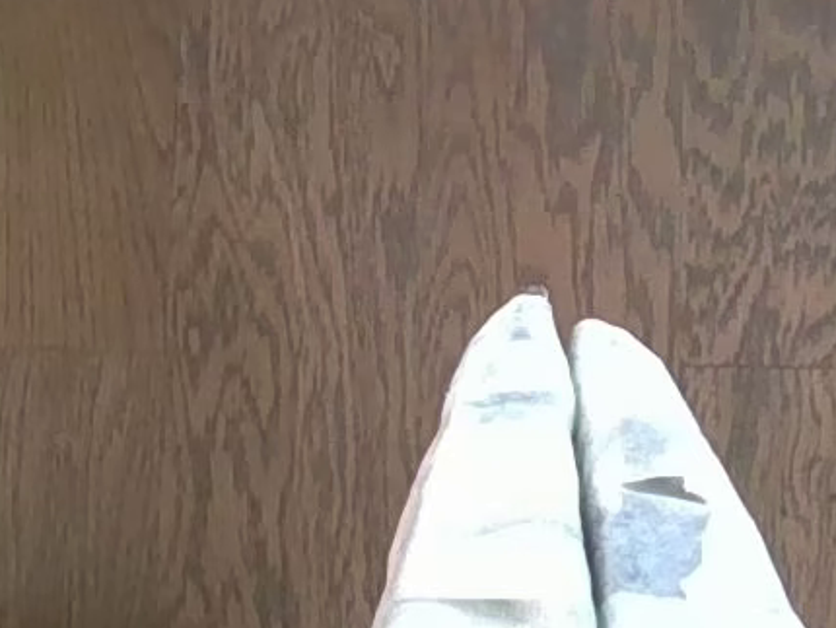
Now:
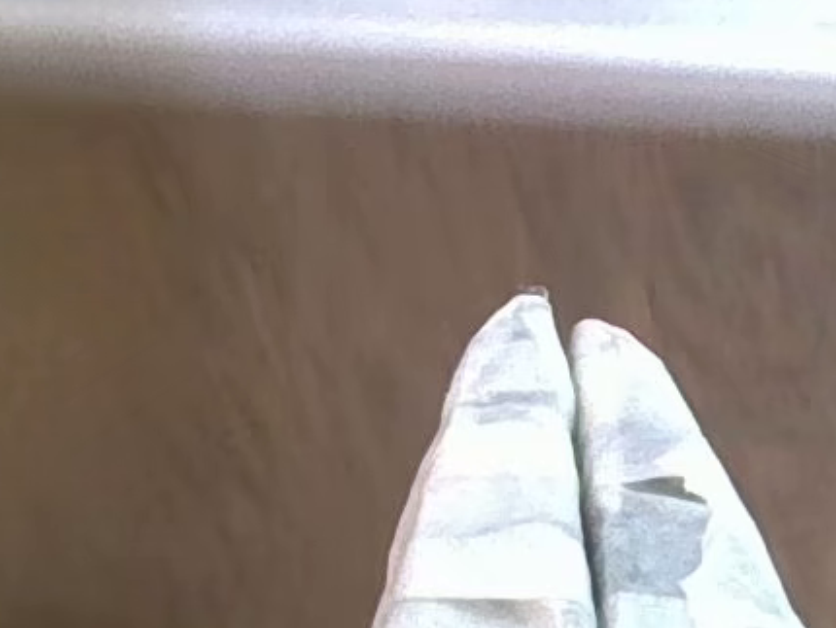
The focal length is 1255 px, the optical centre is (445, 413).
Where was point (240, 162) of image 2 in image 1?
out of view
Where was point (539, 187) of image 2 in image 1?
[550, 4]
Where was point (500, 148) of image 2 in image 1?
out of view
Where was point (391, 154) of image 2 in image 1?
out of view
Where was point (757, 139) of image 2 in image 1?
out of view
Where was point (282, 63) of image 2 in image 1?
out of view
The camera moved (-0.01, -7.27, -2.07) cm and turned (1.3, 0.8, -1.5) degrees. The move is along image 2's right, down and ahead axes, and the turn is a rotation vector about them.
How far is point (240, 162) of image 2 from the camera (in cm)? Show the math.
Match in image 1: out of view, so can't triangulate
Depth ≈ 66.1 cm
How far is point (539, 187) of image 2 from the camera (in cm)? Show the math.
Match in image 1: (550, 4)
Lens distortion: small
Without the rotation = (550, 4) rotated by (-1.3, -0.8, 1.5) degrees = (542, 38)
Shift in y = 38 - 187 = -149 px
Pixels from centre = 38 - 413 = -375 px
Depth = (focal length × move down - pixels from centre × move ahead) / shift = (1255 × (-7.27) - (-375) × (-2.07)) / (-149) = (-9123.85 - 776.25) / (-149) = -9900.1 / (-149) = 66.4 cm
